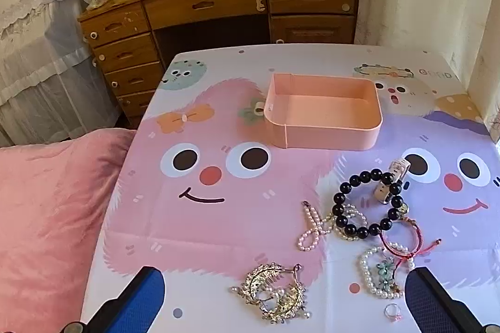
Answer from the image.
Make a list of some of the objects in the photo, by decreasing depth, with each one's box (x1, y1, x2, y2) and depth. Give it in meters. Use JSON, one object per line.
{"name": "pink plastic tray", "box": [264, 73, 382, 150], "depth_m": 0.480}
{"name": "white pearl bracelet", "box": [297, 201, 367, 252], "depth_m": 0.360}
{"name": "black bead bracelet", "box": [331, 168, 404, 239], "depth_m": 0.329}
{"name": "white pearl bracelet", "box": [359, 242, 414, 299], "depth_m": 0.326}
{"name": "clear ring", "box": [384, 303, 402, 322], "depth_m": 0.298}

